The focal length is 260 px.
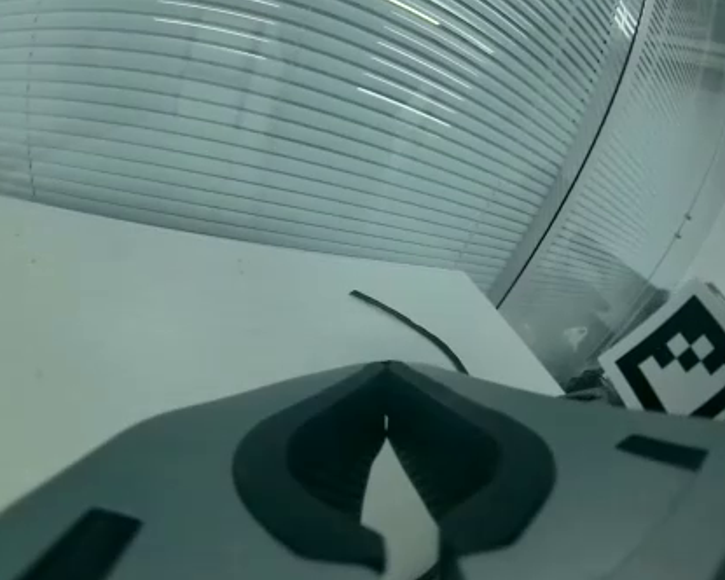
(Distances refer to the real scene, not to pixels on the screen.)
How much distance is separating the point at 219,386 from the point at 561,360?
1.30 m

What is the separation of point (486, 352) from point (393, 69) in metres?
0.37

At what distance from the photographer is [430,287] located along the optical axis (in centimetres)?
36.8

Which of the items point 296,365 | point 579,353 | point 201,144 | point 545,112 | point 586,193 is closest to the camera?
point 296,365

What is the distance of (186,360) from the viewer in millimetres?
174

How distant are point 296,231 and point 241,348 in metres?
0.21

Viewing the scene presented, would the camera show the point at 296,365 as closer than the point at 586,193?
Yes

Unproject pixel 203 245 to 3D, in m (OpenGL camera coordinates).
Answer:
(-0.179, 0.044, -0.268)

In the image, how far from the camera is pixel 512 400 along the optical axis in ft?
0.22

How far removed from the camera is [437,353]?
0.886ft

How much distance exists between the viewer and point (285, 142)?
284 millimetres

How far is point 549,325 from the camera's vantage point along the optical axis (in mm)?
738

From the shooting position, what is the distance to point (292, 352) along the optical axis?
8.53 inches

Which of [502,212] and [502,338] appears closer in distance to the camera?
[502,338]

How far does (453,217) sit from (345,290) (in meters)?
0.24

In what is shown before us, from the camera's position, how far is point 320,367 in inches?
8.46

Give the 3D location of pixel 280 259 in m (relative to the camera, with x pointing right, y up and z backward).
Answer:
(-0.097, 0.034, -0.302)

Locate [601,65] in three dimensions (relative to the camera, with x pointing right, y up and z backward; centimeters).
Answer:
(44.2, 39.2, -25.1)

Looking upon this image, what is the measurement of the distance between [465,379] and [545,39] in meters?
0.49

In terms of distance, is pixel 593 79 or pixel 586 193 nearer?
pixel 593 79

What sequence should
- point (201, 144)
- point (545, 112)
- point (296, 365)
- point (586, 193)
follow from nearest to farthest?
point (296, 365), point (201, 144), point (545, 112), point (586, 193)

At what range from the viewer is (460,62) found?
247 mm

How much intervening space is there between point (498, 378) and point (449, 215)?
265mm
